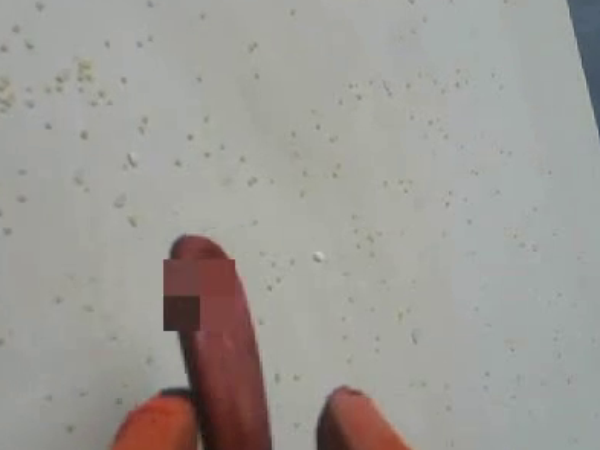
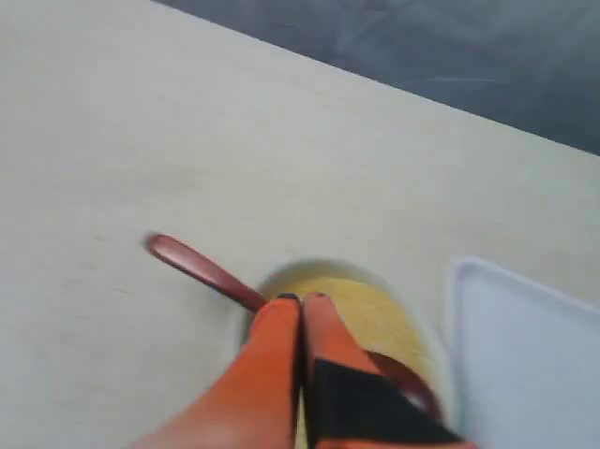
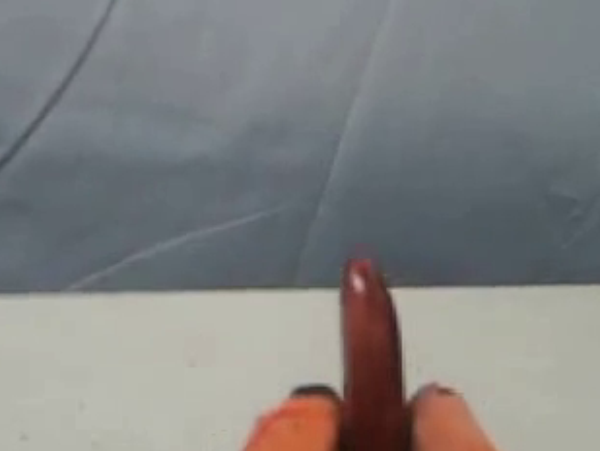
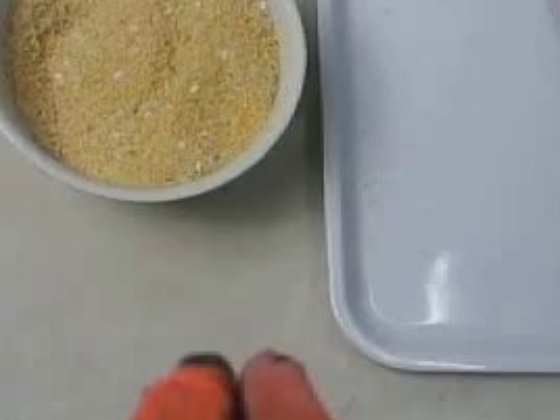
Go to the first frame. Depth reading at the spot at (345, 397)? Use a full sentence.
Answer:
From the look of it, the spot at (345, 397) is 11.2 cm from the camera.
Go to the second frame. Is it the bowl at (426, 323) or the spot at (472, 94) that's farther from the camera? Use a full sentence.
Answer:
Of the bowl at (426, 323) and the spot at (472, 94), the one farther from the camera is the spot at (472, 94).
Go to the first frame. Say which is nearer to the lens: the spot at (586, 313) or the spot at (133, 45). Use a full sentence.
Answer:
The nearer to the camera, of the spot at (586, 313) and the spot at (133, 45), is the spot at (133, 45).
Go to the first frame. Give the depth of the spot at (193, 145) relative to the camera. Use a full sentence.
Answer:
The spot at (193, 145) lies at roughly 20.0 cm from the camera.
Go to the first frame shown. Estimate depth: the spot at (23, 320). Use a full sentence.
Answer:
Measured from the camera, the spot at (23, 320) is 16.2 cm away.
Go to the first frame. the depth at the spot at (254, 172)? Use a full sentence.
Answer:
From the lens, the spot at (254, 172) is about 21.5 cm away.
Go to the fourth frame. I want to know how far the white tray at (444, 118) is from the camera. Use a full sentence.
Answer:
The white tray at (444, 118) has a depth from the camera of 46.4 cm.
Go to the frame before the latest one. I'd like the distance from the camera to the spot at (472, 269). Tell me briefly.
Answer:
The scene depth at the spot at (472, 269) is 74.4 cm.
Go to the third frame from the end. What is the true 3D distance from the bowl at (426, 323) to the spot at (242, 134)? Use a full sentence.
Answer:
The distance of the bowl at (426, 323) from the spot at (242, 134) is about 21.8 cm.
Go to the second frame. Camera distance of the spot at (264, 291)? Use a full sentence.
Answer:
Looking through the camera, the spot at (264, 291) is about 27.1 cm away.
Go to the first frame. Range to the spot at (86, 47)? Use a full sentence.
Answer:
The distance from the camera to the spot at (86, 47) is 18.0 cm.
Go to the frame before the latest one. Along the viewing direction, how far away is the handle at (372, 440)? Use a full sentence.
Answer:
The distance between the lens and the handle at (372, 440) is 10.1 cm.
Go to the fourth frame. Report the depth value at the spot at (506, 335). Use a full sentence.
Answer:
Relative to the camera, the spot at (506, 335) sits at a depth of 44.0 cm.
